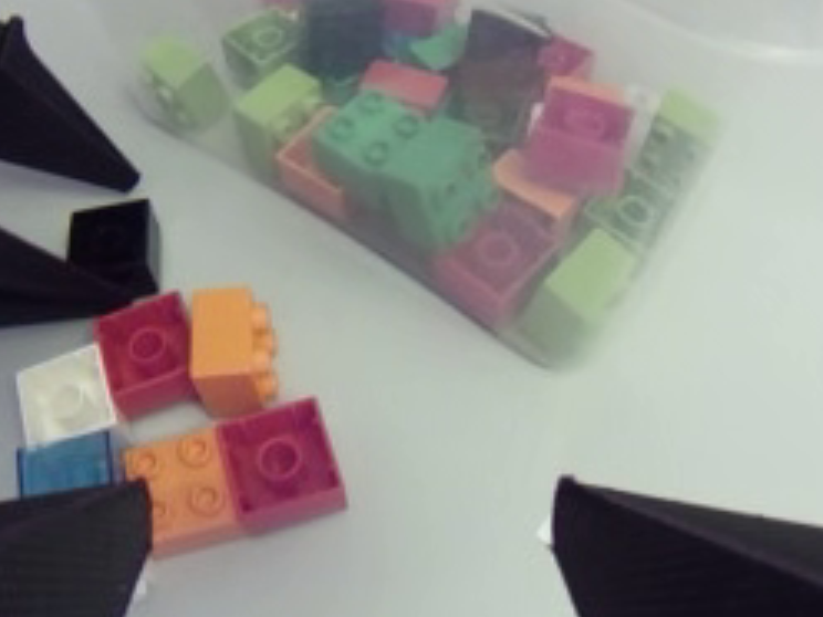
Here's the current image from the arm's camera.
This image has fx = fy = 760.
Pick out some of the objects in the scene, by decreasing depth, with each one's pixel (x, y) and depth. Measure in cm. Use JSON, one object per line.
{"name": "green toy block", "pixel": [187, 91], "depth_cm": 27.7}
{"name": "red toy block", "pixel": [297, 167], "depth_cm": 26.9}
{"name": "red toy block", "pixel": [144, 346], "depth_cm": 24.6}
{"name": "green toy block", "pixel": [273, 111], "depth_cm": 24.6}
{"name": "orange toy block", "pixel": [233, 340], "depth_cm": 23.0}
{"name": "green toy block", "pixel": [356, 147], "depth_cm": 22.7}
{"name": "red toy block", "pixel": [283, 469], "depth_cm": 22.5}
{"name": "red toy block", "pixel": [496, 267], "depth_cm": 22.5}
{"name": "orange toy block", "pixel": [184, 476], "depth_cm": 21.8}
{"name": "green toy block", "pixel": [436, 187], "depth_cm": 21.4}
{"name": "green toy block", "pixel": [267, 41], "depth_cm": 21.2}
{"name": "green toy block", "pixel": [592, 276], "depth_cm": 19.5}
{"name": "red toy block", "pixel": [423, 91], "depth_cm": 18.1}
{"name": "green toy block", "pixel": [436, 54], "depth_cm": 16.6}
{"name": "green toy block", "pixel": [635, 213], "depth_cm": 16.4}
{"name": "pink toy block", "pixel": [575, 140], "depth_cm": 15.8}
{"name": "red toy block", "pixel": [562, 54], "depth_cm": 13.9}

